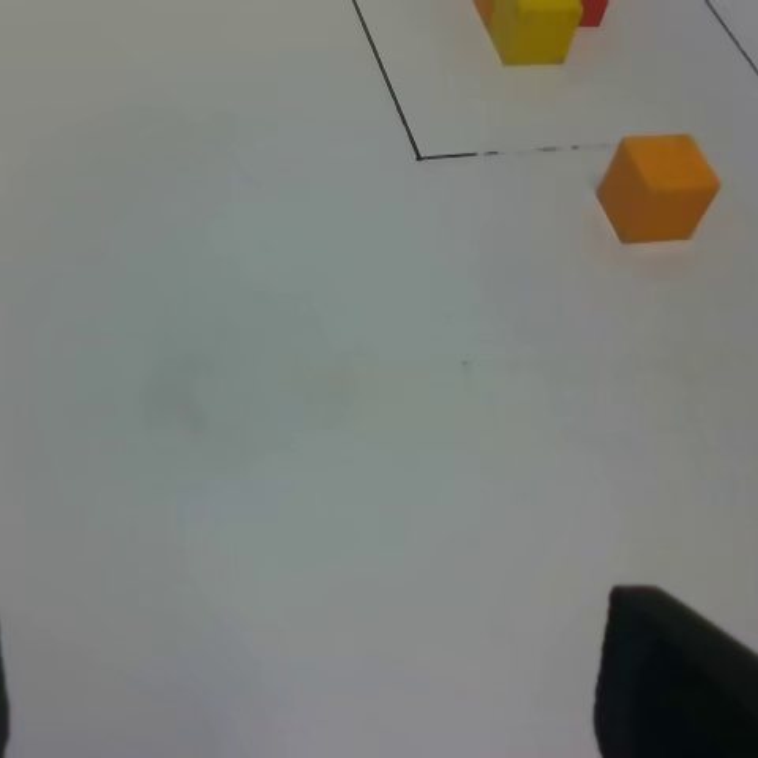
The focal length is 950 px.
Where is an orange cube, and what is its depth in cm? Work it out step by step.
Pixel: (659, 187)
Opposite edges: (597, 191), (718, 186)
Size in pixels = sqrt((718 - 597)**2 + (191 - 186)**2) = 121 px
Physical size ~ 6.2 cm
Depth = focal length * physical size / size in pixels = 950 * 6.2 / 121 = 48.7 cm
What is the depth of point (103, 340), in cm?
44.2
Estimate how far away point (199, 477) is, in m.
0.401
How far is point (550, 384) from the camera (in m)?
0.449
